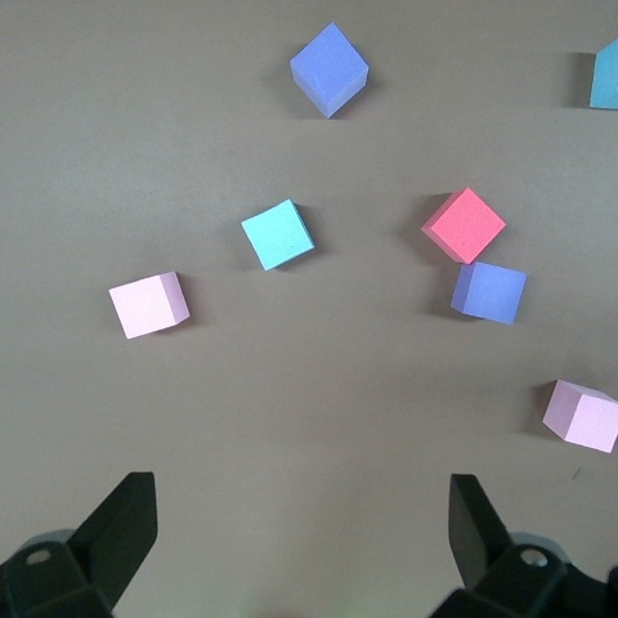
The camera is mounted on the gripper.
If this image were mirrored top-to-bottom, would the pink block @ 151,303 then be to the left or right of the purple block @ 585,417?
Left.
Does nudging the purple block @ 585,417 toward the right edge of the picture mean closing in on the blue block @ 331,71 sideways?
No.
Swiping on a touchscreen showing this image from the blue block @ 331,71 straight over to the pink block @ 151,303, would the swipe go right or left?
Left.
